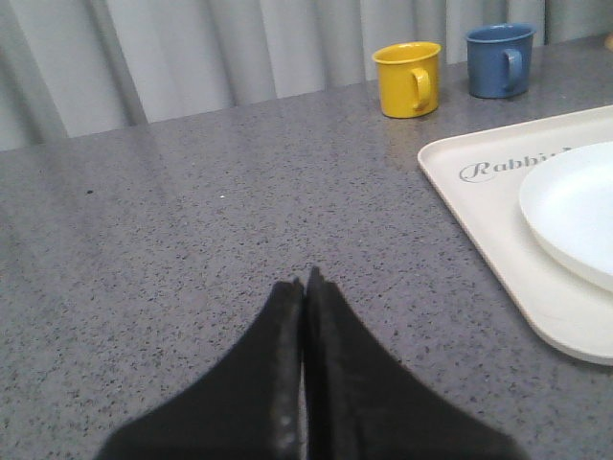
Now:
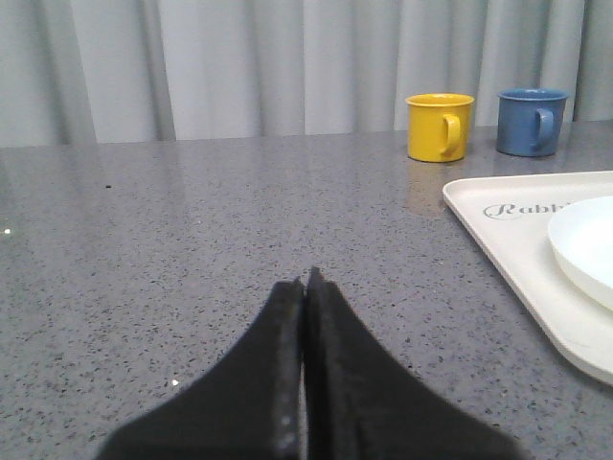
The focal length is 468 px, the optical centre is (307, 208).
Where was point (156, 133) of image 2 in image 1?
[126, 119]
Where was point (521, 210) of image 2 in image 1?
[495, 168]
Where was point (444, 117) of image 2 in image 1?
[413, 73]
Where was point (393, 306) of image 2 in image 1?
[380, 296]
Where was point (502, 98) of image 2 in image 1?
[469, 41]
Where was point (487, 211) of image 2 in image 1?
[462, 174]
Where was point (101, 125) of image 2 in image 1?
[68, 119]
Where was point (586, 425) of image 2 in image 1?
[561, 402]
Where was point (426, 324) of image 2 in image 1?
[412, 313]
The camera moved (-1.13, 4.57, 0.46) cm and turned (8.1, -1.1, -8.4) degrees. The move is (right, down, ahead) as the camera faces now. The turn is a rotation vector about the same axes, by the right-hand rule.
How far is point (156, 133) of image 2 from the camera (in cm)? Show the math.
In image 1: (126, 119)
Lens distortion: small
Corrected for the turn = (126, 119) rotated by (-8.1, 1.1, 8.4) degrees = (149, 162)
Shift in y = 162 - 133 = 29 px
Pixels from centre = 162 - 208 = -46 px
Depth = (focal length * move down - pixels from centre * move ahead) / shift = (468 * 4.57 - (-46) * 0.46) / 29 = (2138.76 - (-21.16)) / 29 = 2159.92 / 29 = 74.5 cm
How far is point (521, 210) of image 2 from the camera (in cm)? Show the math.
In image 1: (495, 168)
Lens distortion: small
Corrected for the turn = (495, 168) rotated by (-8.1, 1.1, 8.4) degrees = (505, 263)
Shift in y = 263 - 210 = 53 px
Pixels from centre = 263 - 208 = 55 px
Depth = (focal length * move down - pixels from centre * move ahead) / shift = (468 * 4.57 - 55 * 0.46) / 53 = (2138.76 - 25.3) / 53 = 2113.46 / 53 = 39.9 cm
